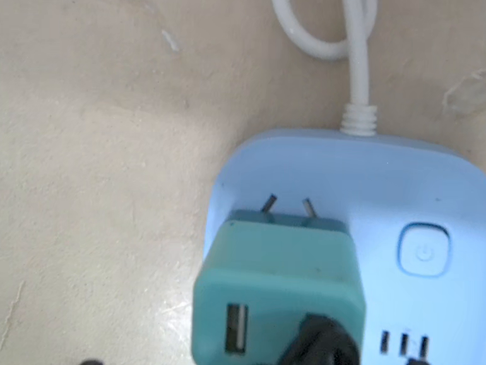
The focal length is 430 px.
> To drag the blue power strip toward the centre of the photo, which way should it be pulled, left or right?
left
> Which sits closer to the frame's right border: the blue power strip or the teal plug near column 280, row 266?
the blue power strip
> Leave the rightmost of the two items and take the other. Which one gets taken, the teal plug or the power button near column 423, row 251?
the teal plug
